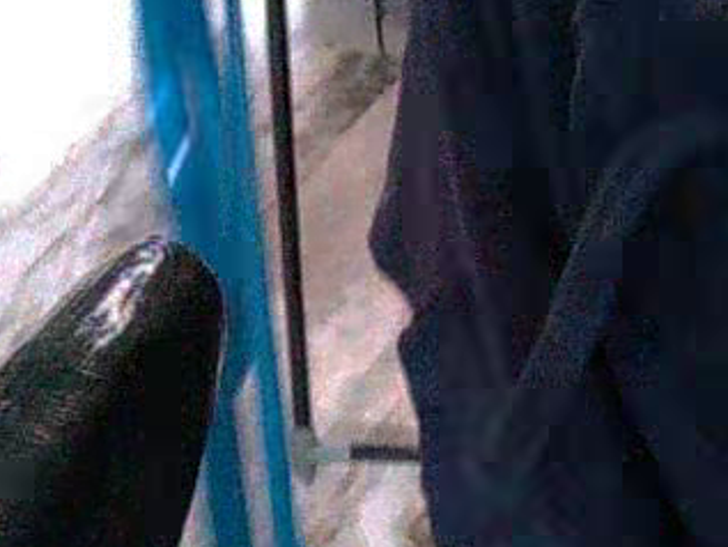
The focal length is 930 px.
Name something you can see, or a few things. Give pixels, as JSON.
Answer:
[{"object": "blue hanger", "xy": [198, 187]}, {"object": "navy garment", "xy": [669, 302]}]

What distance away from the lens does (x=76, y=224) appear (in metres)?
1.11

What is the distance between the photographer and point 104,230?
110.2cm

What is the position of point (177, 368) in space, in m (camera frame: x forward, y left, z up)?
(0.088, 0.017, -0.009)

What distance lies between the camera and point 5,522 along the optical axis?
0.06 m

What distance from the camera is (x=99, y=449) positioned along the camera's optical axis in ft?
0.23

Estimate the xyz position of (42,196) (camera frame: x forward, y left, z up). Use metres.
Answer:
(1.148, 0.382, 0.092)

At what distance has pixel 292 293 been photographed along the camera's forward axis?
0.78 metres

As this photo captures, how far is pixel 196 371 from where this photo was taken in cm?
9.3

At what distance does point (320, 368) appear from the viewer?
3.145 ft

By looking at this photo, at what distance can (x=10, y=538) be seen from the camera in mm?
63

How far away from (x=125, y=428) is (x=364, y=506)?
2.670ft
